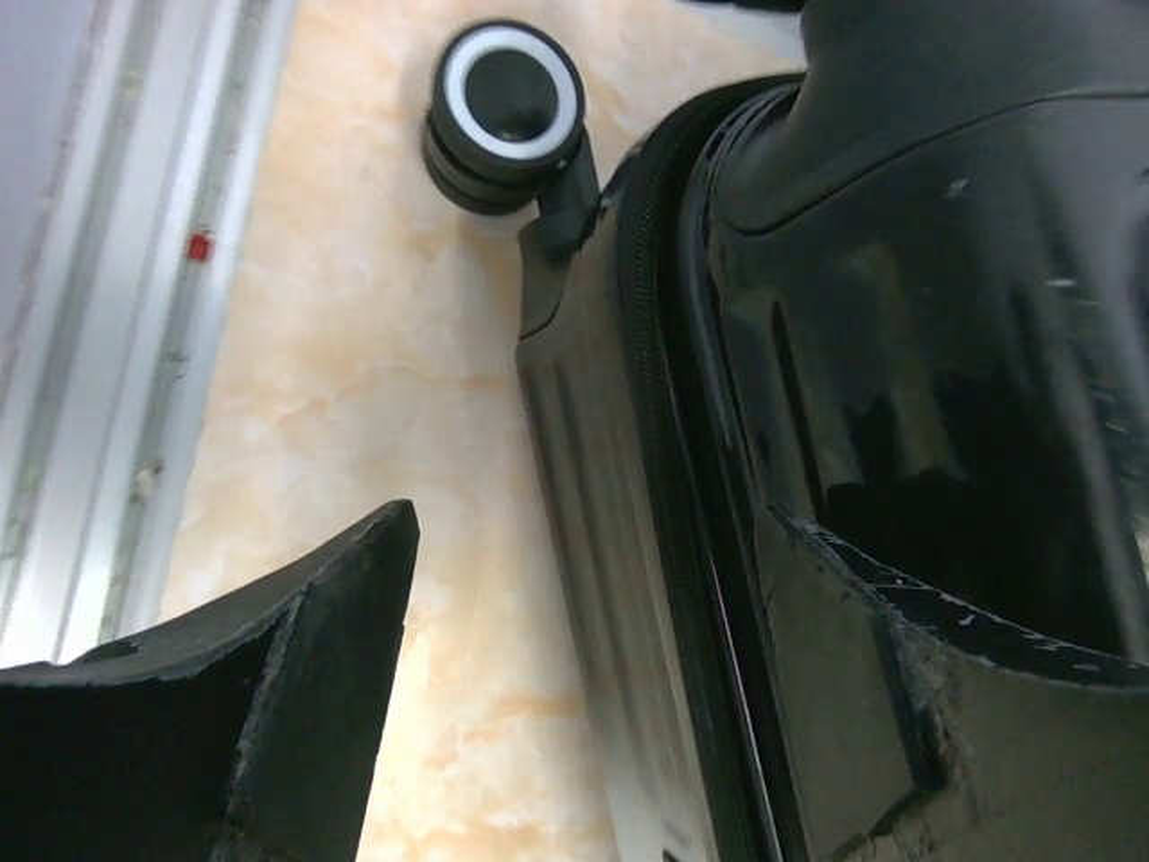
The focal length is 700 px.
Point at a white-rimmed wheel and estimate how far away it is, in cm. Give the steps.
Position in the image: (508, 103)
Opposite edges: (431, 102), (580, 134)
Apparent span = √((580 − 431)² + (134 − 102)²) = 152 px
Actual span ≈ 5.6 cm
Depth = focal length × actual span ÷ apparent span = 700 × 5.6 ÷ 152 = 25.8 cm
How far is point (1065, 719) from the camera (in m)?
0.050
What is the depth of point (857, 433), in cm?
13.7
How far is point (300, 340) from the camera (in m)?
0.256
